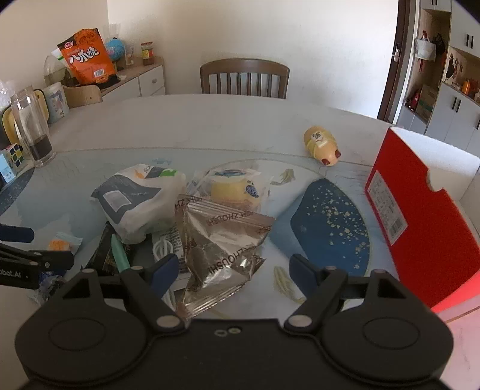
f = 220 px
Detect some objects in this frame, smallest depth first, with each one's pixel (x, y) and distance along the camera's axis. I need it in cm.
brown foil snack packet: [220, 242]; 17.3 cm
green pen: [122, 263]; 17.4 cm
white plastic package: [139, 200]; 19.3 cm
white cable: [163, 247]; 20.3 cm
white plastic package: [243, 188]; 23.2 cm
packaged yellow bread: [320, 143]; 31.6 cm
orange snack bag: [85, 52]; 49.8 cm
brown wooden chair: [81, 96]; 58.7 cm
brown wooden chair: [228, 66]; 95.9 cm

